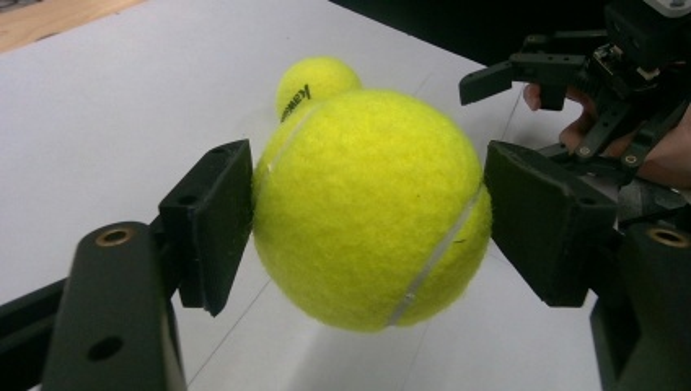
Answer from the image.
For the yellow tennis ball near (372, 214), is its width over 9.2 centimetres? Yes or no?

No.

I want to know how far the yellow tennis ball near (372, 214) is from the camera. No need to be exact.

9 centimetres.

